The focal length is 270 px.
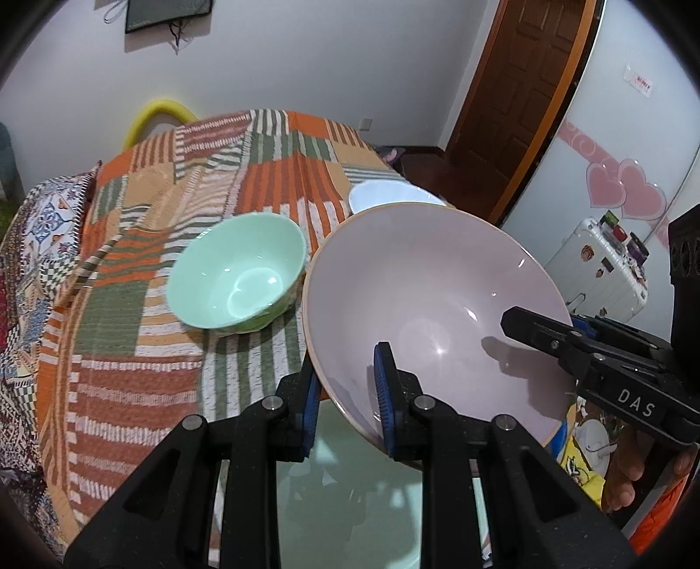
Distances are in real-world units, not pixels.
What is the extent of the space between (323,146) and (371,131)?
1.36 m

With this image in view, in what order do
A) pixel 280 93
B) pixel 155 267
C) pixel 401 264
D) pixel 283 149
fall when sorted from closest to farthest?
pixel 401 264, pixel 155 267, pixel 283 149, pixel 280 93

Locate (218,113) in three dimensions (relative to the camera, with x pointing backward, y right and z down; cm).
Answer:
(-103.3, -66.5, -85.0)

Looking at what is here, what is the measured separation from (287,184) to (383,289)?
0.32 m

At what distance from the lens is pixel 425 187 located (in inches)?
67.25

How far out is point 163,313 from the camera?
0.785 feet

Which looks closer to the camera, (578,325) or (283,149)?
(578,325)

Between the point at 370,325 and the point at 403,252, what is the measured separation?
0.167 feet

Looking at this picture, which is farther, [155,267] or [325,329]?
[155,267]

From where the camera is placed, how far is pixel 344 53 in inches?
42.76

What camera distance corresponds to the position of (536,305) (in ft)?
0.47

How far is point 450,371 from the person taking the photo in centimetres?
15.0

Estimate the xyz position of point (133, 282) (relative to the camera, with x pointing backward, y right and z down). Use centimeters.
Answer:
(-25.3, -27.0, -0.1)

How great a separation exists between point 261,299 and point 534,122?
6.563 feet

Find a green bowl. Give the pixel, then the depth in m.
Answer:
(239, 280), 0.273 m

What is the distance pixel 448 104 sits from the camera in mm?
1749

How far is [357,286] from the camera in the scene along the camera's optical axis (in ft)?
0.48

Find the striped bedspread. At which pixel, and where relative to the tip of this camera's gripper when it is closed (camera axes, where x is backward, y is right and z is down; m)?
(175,350), offset (-0.088, -0.173, 0.032)

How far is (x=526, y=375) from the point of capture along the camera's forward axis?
12.9 centimetres
